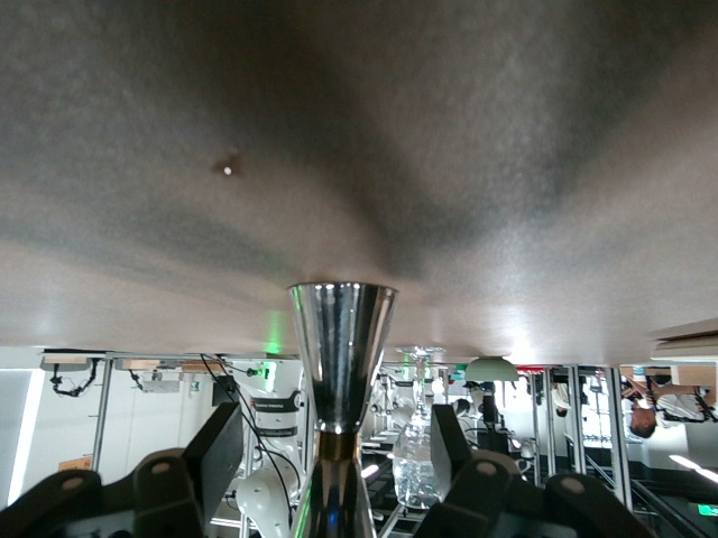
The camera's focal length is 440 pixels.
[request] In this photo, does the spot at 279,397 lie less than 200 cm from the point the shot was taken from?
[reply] Yes.
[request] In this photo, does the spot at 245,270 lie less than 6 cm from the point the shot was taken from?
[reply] No.
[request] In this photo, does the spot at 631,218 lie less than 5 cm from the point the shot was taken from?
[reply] No.
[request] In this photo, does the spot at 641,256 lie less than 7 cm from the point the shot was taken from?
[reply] No.
